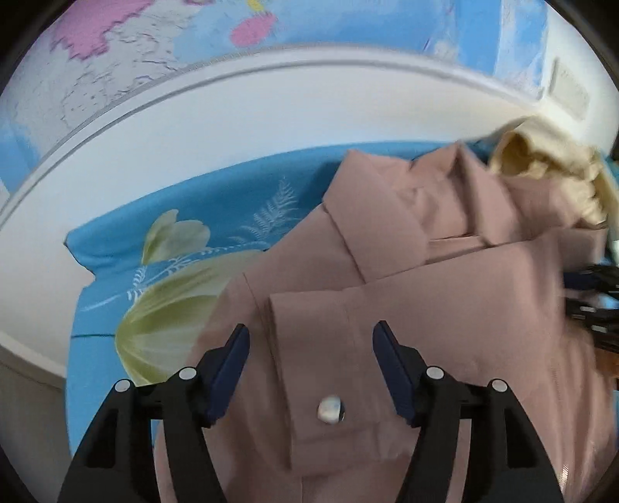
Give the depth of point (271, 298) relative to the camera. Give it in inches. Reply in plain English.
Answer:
Looking through the camera, point (271, 298) is about 5.5 inches away.
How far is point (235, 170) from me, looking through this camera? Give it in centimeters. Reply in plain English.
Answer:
Along the camera's viewing axis, point (235, 170) is 21.4 centimeters out.
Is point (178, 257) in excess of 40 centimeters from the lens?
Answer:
No
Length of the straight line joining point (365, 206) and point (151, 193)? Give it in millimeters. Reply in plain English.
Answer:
The actual distance between point (365, 206) and point (151, 193) is close to 214 millimeters.
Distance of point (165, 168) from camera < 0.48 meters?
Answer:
Yes
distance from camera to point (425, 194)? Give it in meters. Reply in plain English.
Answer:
Relative to the camera, point (425, 194) sits at a depth of 0.205 meters.
